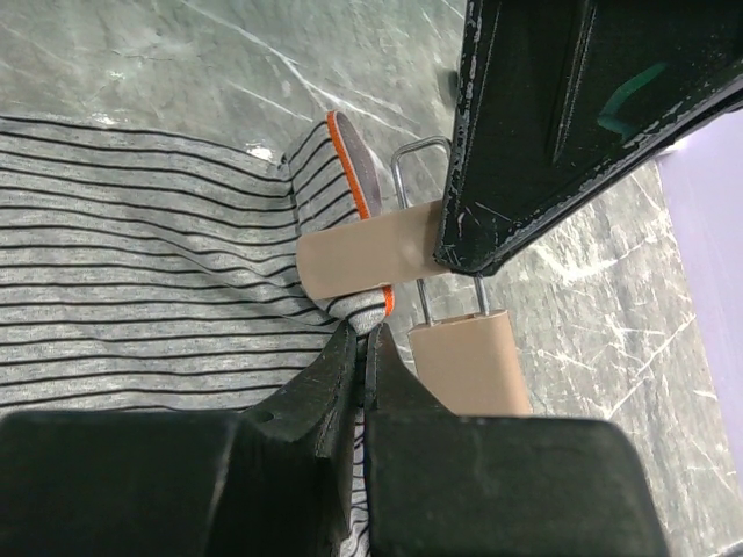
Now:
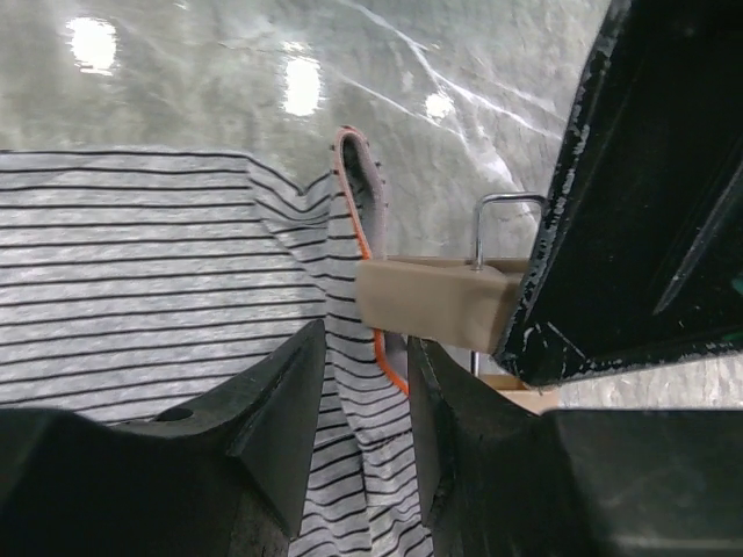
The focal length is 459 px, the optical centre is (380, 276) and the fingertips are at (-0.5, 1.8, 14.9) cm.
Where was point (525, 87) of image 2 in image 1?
[377, 94]
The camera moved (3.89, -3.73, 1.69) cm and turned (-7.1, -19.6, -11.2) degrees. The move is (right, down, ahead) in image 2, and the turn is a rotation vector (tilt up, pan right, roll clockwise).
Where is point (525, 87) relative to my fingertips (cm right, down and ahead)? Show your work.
Match in image 1: (377, 94)
Lens distortion: small
Corrected for the turn = (377, 94) rotated by (7.1, 19.6, 11.2) degrees = (592, 27)
Parallax in x = 592 - 525 = 67 px
Pixels from centre = 592 - 380 = 212 px
Depth = (focal length * move right - pixels from centre * move ahead) / parallax = (459 * 3.89 - 212 * 1.69) / 67 = (1785.51 - 358.28) / 67 = 1427.23 / 67 = 21.3 cm
Right of the camera = (x - centre x) * depth / focal length = (525 - 380) * 21.3 / 459 = 6.7 cm
Down from the camera = (y - centre y) * depth / focal length = (87 - 276) * 21.3 / 459 = -8.8 cm
Offset = (right, down, depth) - fingertips = (6.7, -8.8, 21.3) - (-0.5, 1.8, 14.9) = (7.2, -10.6, 6.4) cm
Between the fingers? no
